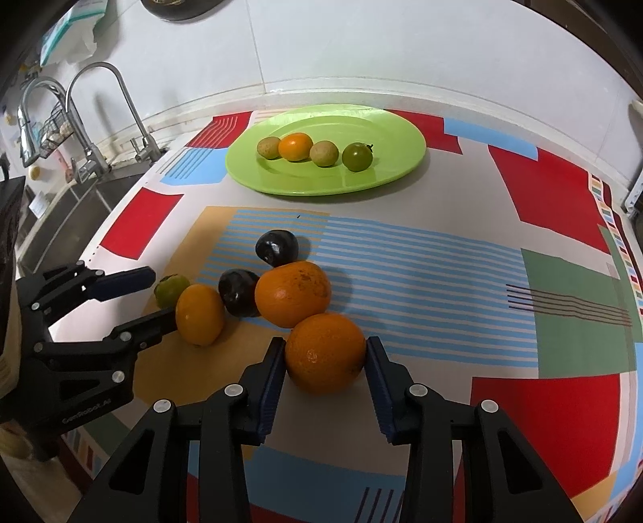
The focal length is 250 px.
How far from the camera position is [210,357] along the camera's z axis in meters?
0.138

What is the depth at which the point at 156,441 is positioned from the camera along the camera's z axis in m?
0.045

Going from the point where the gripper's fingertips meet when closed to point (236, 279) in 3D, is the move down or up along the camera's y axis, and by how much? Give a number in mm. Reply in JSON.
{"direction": "up", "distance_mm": 35}

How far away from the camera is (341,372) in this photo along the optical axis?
96mm

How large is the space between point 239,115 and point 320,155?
234 millimetres

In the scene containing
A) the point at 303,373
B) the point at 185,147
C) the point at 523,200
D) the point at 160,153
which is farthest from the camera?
the point at 160,153

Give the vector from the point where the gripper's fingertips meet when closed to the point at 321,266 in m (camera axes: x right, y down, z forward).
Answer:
(-0.003, -0.044, 0.039)

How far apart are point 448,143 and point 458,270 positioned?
20.0 cm

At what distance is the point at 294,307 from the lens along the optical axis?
0.390 ft

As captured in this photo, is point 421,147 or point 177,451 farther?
point 421,147

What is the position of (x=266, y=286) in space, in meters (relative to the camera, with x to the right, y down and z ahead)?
(-0.029, 0.005, 0.122)

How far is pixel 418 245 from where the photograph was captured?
170 mm

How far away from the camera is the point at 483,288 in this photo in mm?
146

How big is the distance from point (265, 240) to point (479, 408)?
0.146 m

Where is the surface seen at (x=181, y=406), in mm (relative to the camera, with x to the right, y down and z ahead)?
(-49, 44, 65)

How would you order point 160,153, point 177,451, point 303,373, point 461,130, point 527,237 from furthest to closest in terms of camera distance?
point 160,153
point 461,130
point 527,237
point 303,373
point 177,451

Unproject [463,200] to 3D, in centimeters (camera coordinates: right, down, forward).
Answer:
(12.6, -7.0, 19.4)

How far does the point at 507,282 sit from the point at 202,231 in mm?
254

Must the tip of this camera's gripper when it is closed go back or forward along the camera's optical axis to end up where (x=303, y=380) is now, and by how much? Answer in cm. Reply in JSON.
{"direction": "back", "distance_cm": 3.1}

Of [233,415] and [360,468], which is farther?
[360,468]

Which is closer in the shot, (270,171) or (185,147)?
(270,171)

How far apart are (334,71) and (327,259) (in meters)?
0.295

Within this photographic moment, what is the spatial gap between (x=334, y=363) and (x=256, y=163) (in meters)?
0.217

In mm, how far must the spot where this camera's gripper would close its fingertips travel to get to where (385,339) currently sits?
34

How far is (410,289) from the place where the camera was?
0.152 metres

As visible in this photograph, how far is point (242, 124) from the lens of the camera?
319mm

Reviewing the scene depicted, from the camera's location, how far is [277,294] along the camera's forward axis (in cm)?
11.9
